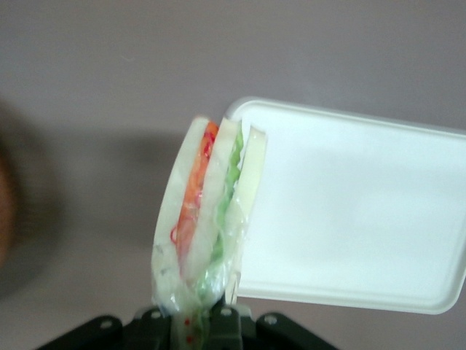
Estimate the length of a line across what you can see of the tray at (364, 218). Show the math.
Actual span ≈ 27.3 cm
Opposite edges: (335, 304), (353, 116)
Apparent span = √((353 - 335)² + (304 - 116)²) = 189 px
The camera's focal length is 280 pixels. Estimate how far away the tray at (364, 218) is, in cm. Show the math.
Distance = focal length · actual span / apparent span = 280 · 27.3 / 189 = 40.4 cm
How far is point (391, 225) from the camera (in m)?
0.401
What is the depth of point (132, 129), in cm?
35.2
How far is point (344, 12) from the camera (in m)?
0.346
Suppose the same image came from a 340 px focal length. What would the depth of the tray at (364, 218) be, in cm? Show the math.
Distance = focal length · actual span / apparent span = 340 · 27.3 / 189 = 49.1 cm
